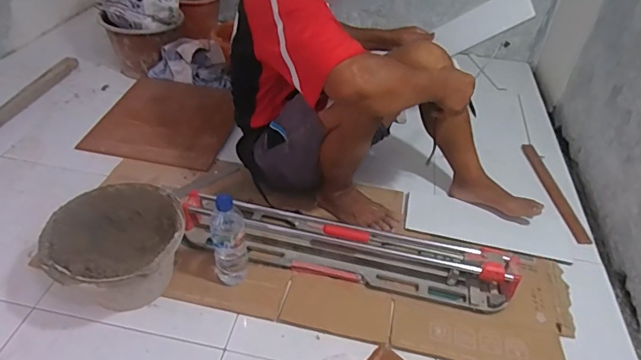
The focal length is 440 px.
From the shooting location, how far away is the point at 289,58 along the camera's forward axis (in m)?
0.823

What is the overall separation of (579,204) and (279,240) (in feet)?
2.709

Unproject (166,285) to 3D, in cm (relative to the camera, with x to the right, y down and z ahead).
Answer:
(-32.7, 22.5, 94.1)

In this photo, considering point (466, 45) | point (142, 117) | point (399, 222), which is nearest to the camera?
point (399, 222)

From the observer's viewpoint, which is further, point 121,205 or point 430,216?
point 430,216

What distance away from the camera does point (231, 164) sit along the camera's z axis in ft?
4.119

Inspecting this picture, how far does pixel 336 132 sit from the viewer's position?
869 mm

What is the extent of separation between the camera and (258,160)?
3.394ft

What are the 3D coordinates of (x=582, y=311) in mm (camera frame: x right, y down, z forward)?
(562, 283, 950)

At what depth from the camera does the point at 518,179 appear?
1.221 metres

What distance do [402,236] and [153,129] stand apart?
83.3 centimetres

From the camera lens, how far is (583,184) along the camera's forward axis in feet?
4.288

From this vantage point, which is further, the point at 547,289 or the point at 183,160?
the point at 183,160

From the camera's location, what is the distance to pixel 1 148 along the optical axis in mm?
1259

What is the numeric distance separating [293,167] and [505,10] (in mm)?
688

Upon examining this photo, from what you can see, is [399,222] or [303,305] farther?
[399,222]

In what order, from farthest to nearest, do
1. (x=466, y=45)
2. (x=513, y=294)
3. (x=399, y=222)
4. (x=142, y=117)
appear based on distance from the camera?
(x=142, y=117) → (x=466, y=45) → (x=399, y=222) → (x=513, y=294)

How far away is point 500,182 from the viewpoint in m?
1.196

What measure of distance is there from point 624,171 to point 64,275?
1274 mm

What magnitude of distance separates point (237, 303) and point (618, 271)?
900 mm

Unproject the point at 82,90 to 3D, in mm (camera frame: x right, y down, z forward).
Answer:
(-805, -303, 1491)

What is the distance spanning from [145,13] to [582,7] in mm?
1577

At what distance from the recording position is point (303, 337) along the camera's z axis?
87.0cm
